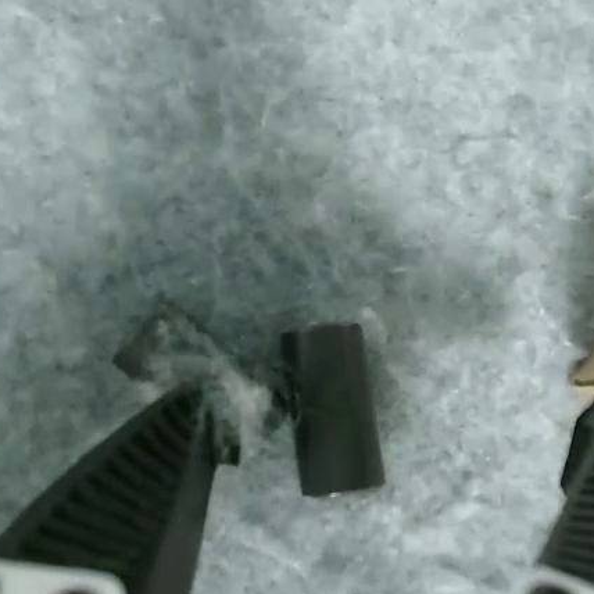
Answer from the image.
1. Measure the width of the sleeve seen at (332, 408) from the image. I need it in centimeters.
1.7 centimeters
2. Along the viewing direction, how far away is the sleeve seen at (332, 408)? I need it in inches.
4.9 inches
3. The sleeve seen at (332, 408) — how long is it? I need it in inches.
1.3 inches
